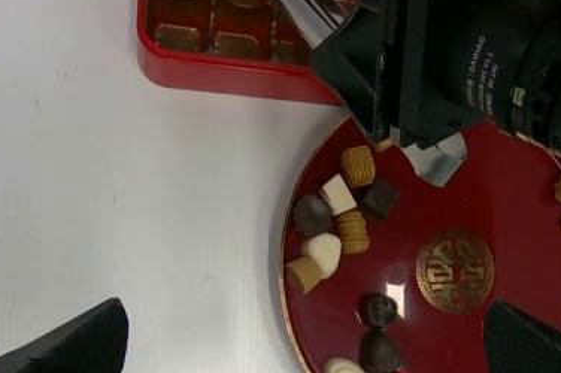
Suppose the planner mirrors the frame horizontally. Which side, left or right, holds the gold emblem?
left
If this photo were printed on thin paper, held up to a light and viewed from the back, on which side would the gold emblem be: left or right?
left
